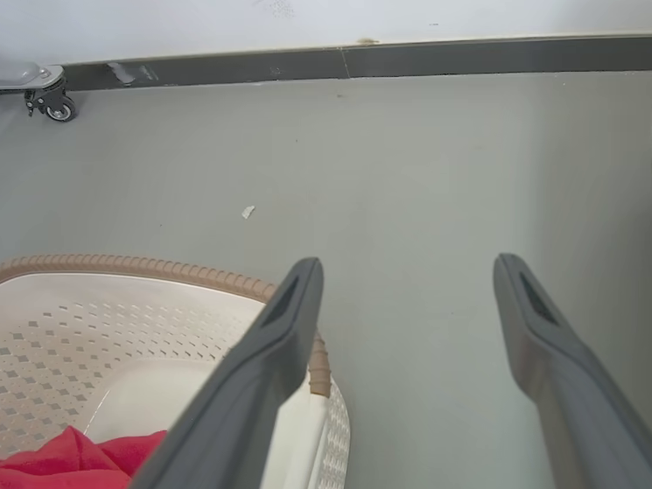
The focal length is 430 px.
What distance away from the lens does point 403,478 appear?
32.6cm

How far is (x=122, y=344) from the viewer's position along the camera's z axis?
0.404 m

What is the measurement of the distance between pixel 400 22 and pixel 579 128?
0.245m

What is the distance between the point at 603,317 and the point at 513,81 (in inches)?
12.74

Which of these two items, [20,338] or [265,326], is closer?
[265,326]

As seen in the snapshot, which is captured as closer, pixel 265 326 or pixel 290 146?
pixel 265 326

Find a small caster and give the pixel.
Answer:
(58, 108)

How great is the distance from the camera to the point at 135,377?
0.420m

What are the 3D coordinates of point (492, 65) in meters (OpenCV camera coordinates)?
(0.210, -0.227, 0.529)

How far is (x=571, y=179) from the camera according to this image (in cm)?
42.6

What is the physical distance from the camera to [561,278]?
1.227 feet

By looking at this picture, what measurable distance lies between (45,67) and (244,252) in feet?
1.518

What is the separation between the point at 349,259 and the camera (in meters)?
0.446

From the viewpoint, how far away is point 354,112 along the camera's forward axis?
0.567 m

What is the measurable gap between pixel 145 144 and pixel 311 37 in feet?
0.892

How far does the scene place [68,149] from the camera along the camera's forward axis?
2.241 feet

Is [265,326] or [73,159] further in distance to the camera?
[73,159]

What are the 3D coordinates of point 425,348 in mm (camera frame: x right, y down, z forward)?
(89, 92, 375)
